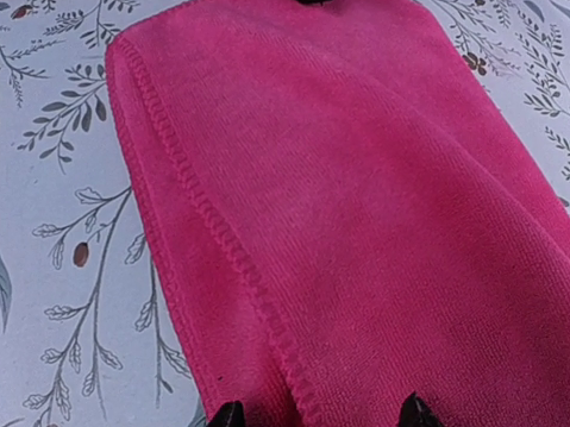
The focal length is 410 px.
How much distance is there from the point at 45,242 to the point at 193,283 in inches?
2.19

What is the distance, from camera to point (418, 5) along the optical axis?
17.1 cm

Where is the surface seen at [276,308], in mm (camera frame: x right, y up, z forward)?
(-2, -26, 109)

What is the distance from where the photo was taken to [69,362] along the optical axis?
0.347 ft

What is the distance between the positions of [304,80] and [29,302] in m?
0.121

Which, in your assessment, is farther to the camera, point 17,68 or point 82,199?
point 17,68

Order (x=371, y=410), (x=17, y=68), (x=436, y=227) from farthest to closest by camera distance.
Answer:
(x=17, y=68)
(x=436, y=227)
(x=371, y=410)

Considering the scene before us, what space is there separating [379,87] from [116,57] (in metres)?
0.106

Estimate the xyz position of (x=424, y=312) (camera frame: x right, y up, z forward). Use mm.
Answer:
(41, -29, 112)

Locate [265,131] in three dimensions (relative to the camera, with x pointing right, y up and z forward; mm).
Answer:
(-6, 27, 132)

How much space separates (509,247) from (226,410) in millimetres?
95

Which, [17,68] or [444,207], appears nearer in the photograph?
[444,207]

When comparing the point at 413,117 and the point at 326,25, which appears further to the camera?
the point at 326,25

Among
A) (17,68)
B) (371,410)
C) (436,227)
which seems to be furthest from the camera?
(17,68)

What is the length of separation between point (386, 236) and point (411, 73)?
0.074 metres

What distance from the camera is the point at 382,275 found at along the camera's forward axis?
0.380 ft

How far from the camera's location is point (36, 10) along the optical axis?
17.2 cm

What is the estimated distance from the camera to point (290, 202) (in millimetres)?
122

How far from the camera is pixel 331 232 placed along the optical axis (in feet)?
0.390

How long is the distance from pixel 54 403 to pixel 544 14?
322mm

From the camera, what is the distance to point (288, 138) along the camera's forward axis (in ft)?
0.430

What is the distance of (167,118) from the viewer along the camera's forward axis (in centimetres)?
13.5

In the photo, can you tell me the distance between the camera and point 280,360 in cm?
10.3
